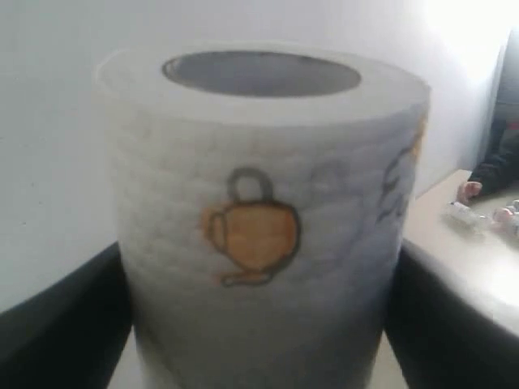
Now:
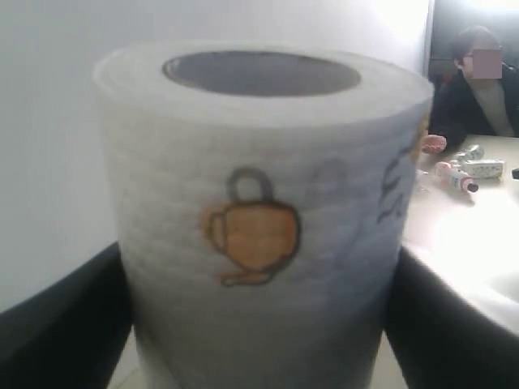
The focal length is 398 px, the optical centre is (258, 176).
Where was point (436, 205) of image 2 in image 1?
[492, 251]
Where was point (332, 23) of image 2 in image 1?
[403, 58]
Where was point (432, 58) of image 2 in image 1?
[498, 102]
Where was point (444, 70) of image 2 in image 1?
[510, 115]
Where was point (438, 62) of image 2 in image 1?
[503, 107]
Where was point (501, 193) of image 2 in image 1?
out of view
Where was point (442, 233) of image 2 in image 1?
[497, 280]
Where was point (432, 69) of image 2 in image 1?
[497, 113]
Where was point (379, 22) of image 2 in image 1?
[448, 61]
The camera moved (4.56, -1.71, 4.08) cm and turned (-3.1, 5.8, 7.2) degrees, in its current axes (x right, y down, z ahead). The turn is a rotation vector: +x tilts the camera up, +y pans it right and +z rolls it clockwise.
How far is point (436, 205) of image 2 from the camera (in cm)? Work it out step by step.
Same point in image 1: (492, 251)
Lens distortion: small
Corrected for the turn = (492, 251) rotated by (3.1, -5.8, -7.2) degrees = (445, 200)
Disparity in x = 445 - 436 = 9 px, too small to triangulate
Depth by eye ≈ 130.6 cm
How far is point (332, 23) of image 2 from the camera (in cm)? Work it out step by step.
Same point in image 1: (403, 58)
Lens distortion: small
Corrected for the turn = (403, 58) rotated by (3.1, -5.8, -7.2) degrees = (344, 23)
Disparity in x = 344 - 332 = 12 px
Pixels from centre = 344 - 258 = 86 px
Depth = (focal length * move right - pixels from centre * move ahead) / disparity = (398 * 4.56 - 86 * 4.08) / 12 = (1814.88 - 350.88) / 12 = 1464 / 12 = 122.0 cm
